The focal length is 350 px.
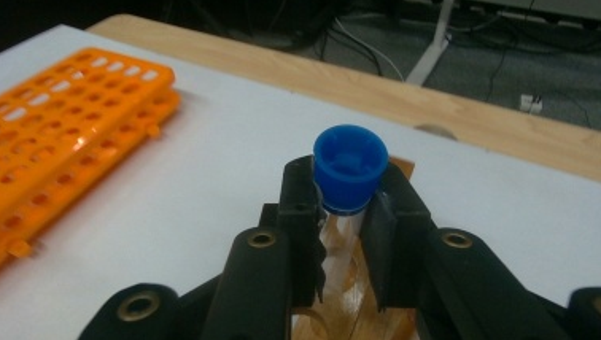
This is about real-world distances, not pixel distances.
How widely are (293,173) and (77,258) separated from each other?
0.233m

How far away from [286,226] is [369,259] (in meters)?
0.028

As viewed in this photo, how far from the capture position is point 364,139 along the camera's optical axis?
0.088 metres

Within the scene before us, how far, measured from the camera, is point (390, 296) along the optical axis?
8.2 cm

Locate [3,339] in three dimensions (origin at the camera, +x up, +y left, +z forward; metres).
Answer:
(-0.105, 0.183, 0.216)

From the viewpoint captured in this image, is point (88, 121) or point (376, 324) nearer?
point (376, 324)

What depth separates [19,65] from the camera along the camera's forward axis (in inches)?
17.31

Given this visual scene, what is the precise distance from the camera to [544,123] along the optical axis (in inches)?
13.82

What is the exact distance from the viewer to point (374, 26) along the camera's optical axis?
178.6cm

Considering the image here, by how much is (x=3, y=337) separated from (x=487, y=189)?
1.145 ft

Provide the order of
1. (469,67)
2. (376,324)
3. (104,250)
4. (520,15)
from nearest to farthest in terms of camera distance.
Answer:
1. (376,324)
2. (104,250)
3. (469,67)
4. (520,15)

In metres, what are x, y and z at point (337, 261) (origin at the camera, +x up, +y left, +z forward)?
(-0.027, -0.011, 0.102)

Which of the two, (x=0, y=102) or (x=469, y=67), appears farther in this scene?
(x=469, y=67)

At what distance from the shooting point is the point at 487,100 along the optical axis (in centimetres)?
132.5

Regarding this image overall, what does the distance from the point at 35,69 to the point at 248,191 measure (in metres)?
0.357

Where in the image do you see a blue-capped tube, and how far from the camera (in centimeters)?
[350, 164], 9.0 centimeters

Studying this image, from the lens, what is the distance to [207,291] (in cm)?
6.6

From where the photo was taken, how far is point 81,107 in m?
0.294
